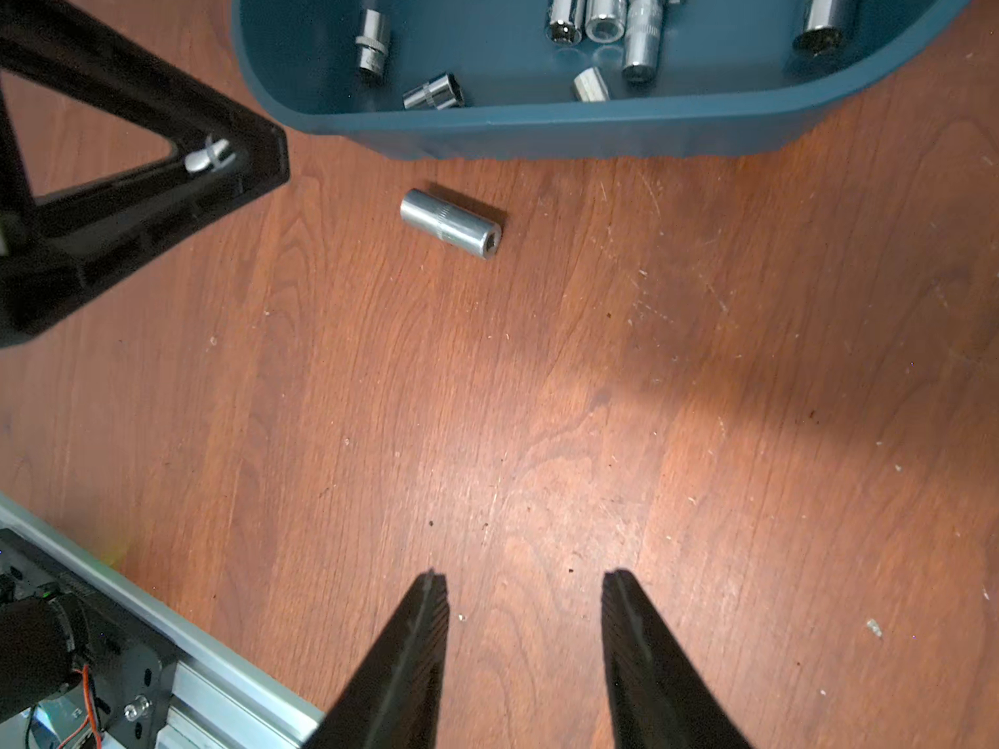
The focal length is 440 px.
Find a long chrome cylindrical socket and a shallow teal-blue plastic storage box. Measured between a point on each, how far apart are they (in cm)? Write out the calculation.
Long chrome cylindrical socket: pixel (437, 217), depth ≈ 20.3 cm
Shallow teal-blue plastic storage box: pixel (734, 100), depth ≈ 12.0 cm
Offset across the image ≈ 9.9 cm
Depth offset = 20.3 − 12.0 = 8.3 cm
Distance = √(offset across the image² + depth offset²) = √(9.9² + 8.3²) = 12.9 cm
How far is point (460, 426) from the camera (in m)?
0.219
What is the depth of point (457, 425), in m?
0.219
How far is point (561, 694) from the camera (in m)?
0.204
